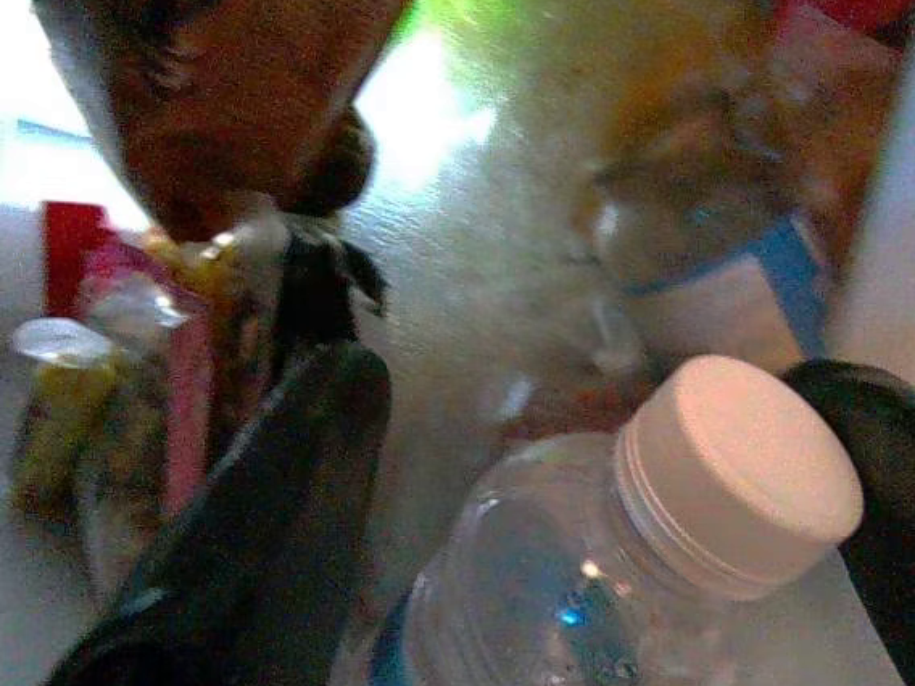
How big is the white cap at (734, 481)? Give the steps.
True span ≈ 2.6 cm
Endpoints: (650, 397), (814, 561)
Span in pixels = sqrt((814 - 650)^2 + (561 - 397)^2) = 232 px
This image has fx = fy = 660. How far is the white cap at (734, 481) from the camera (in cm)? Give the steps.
Depth = focal length * true span / span in pixels = 660 * 2.6 / 232 = 7.4 cm
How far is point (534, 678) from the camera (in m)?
0.096
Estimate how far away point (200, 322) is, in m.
0.288
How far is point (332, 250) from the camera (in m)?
0.290
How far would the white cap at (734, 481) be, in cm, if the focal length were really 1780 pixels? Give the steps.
Depth = focal length * true span / span in pixels = 1780 * 2.6 / 232 = 19.9 cm
